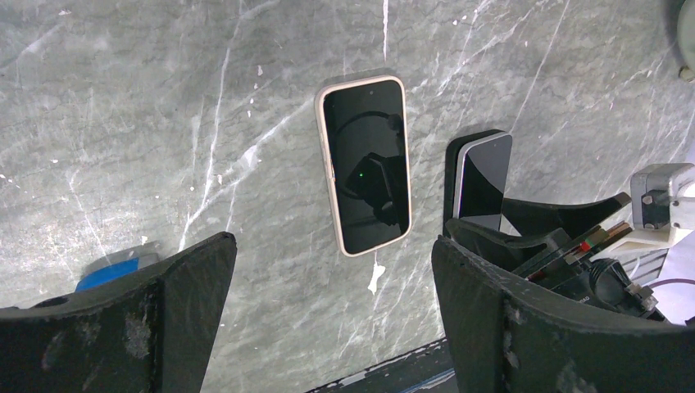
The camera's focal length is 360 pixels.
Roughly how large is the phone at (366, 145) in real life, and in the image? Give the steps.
Actual span ≈ 15.0 cm
Edges: (356, 80), (383, 245)
Span in the image = √((383 − 356)² + (245 − 80)²) = 167 px
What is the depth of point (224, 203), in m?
0.27
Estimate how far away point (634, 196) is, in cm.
23.9
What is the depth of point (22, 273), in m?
0.22
